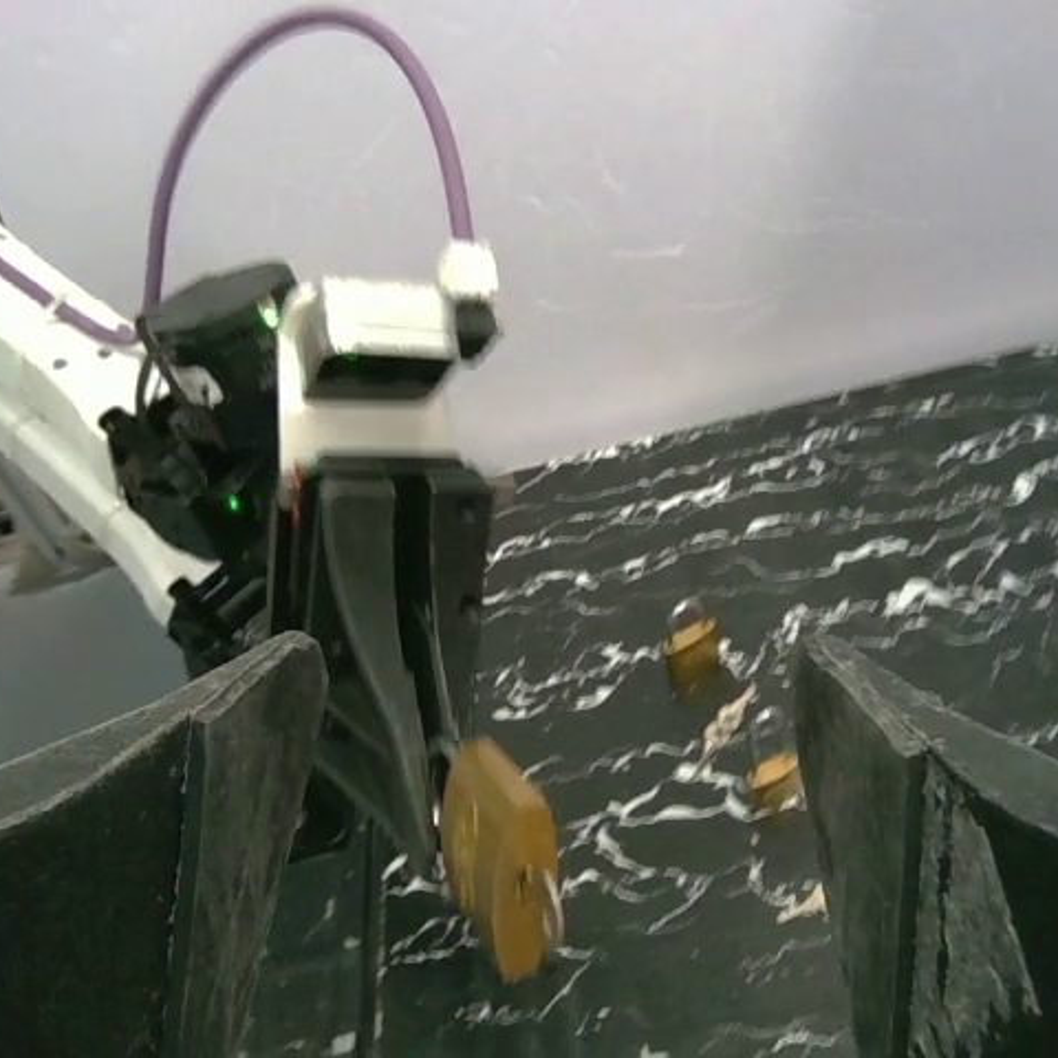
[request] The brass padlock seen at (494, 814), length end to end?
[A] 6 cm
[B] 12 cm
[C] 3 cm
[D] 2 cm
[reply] A
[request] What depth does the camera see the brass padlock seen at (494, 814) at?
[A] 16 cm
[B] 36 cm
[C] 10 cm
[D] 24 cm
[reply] D
